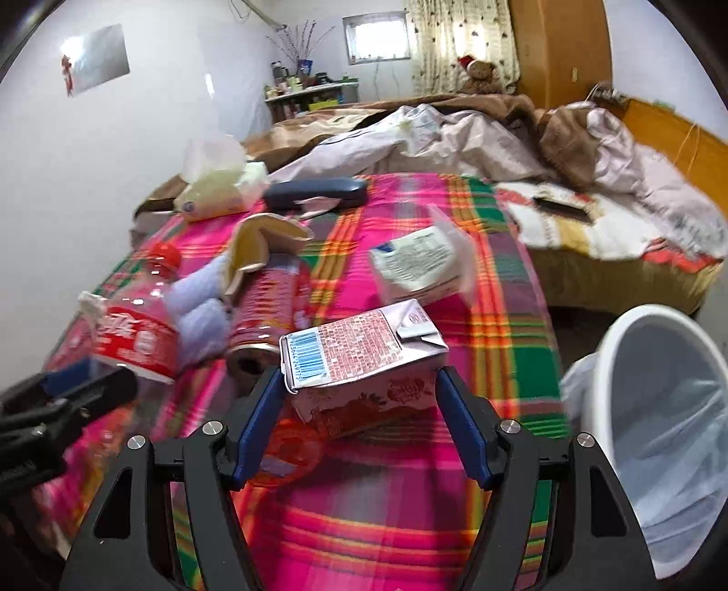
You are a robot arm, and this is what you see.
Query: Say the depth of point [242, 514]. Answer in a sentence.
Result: The camera is 10.6 cm from point [242, 514].
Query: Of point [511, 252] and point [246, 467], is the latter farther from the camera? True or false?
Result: False
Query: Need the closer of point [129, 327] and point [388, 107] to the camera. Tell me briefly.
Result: Closer: point [129, 327]
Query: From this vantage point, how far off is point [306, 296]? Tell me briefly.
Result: 17.7 cm or so.
